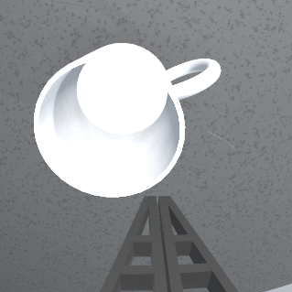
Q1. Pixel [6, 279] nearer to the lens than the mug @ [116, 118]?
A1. no

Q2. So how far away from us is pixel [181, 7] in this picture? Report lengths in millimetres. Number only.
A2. 221

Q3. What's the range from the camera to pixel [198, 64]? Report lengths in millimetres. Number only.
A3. 202

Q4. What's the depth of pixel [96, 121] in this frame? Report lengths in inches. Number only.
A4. 10.3

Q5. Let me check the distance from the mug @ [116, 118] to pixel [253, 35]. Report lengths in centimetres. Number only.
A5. 15.3

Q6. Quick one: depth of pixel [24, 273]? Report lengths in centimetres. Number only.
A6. 37.1

